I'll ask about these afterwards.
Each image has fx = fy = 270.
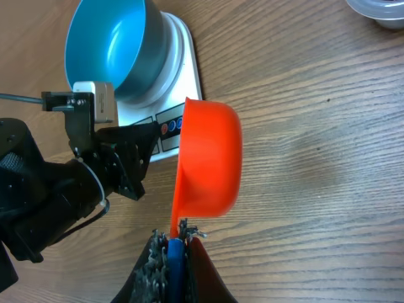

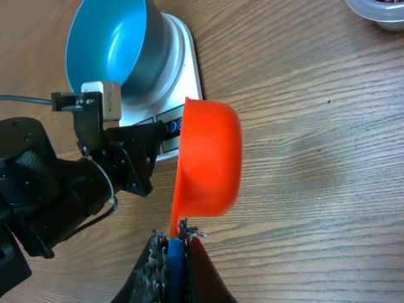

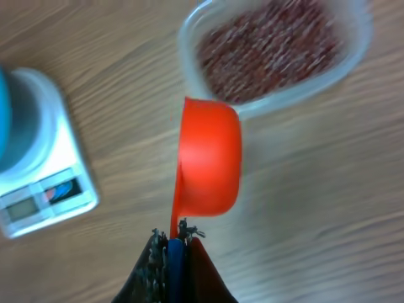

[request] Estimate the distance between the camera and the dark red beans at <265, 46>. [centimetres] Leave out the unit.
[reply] 27.6
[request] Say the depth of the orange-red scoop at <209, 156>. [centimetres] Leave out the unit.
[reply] 10.7
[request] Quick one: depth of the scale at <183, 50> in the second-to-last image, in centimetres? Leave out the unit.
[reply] 36.9
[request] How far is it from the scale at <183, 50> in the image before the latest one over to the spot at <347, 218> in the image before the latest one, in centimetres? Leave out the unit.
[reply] 27.7
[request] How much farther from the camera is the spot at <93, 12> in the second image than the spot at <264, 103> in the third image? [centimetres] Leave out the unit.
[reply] 13.0
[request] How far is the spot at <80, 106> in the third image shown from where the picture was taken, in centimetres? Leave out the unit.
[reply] 36.5
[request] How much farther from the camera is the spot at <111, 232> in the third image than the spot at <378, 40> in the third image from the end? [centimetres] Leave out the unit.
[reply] 9.2
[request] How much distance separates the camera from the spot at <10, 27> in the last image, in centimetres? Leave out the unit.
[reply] 38.2
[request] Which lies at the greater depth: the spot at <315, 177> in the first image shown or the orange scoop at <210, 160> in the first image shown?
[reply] spot at <315, 177> in the first image shown
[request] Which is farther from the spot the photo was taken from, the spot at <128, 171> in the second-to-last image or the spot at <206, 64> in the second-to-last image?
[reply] spot at <206, 64> in the second-to-last image
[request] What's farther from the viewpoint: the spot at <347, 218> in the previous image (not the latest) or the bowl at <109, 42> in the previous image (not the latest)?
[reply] bowl at <109, 42> in the previous image (not the latest)
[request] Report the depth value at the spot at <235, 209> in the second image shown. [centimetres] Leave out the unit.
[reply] 33.6
